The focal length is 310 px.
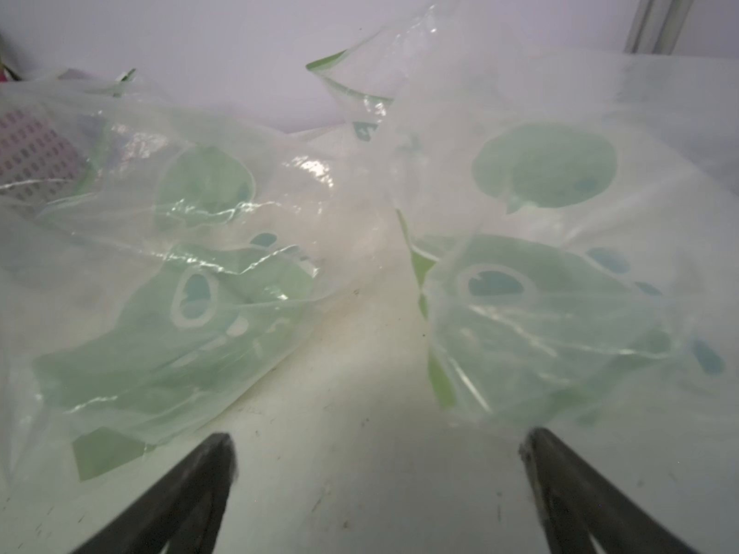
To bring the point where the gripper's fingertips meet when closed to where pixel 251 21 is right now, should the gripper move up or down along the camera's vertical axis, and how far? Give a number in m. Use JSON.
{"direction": "up", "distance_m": 0.303}

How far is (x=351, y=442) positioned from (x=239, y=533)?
56mm

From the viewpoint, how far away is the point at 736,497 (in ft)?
0.370

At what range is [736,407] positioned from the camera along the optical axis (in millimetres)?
129

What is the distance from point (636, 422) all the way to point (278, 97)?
42.6cm

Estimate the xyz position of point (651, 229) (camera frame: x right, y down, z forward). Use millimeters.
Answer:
(180, -28, 195)

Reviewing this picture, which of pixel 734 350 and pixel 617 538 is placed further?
pixel 734 350

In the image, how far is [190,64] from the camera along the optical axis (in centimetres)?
35.6

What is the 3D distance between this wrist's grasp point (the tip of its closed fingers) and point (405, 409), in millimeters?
61

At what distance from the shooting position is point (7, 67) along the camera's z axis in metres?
0.355

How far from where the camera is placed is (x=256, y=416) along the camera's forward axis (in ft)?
0.542

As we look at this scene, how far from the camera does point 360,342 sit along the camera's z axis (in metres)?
0.181

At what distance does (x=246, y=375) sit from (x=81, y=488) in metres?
0.088

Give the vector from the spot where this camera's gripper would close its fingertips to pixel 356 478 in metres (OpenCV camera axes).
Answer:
(-0.008, 0.034, 0.043)

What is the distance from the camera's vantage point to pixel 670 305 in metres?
0.161

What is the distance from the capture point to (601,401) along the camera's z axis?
0.140 m

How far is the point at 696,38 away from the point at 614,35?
2.82 inches

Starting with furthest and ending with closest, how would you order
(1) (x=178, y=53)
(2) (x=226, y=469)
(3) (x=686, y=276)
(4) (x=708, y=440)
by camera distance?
1. (1) (x=178, y=53)
2. (3) (x=686, y=276)
3. (4) (x=708, y=440)
4. (2) (x=226, y=469)

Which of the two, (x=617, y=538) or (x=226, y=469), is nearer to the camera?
(x=617, y=538)

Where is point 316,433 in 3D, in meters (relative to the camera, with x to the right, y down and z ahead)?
(-0.026, 0.072, 0.154)

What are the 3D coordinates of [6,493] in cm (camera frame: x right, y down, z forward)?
(-18.2, 10.2, 16.1)

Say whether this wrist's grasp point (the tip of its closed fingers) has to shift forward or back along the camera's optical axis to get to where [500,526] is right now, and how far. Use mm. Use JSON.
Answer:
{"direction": "forward", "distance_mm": 24}

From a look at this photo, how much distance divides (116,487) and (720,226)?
36.4cm

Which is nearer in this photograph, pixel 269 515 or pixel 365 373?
pixel 269 515

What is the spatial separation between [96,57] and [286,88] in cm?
21.2

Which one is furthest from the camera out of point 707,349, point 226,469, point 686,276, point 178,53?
point 178,53

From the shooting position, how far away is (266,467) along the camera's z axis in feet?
0.489
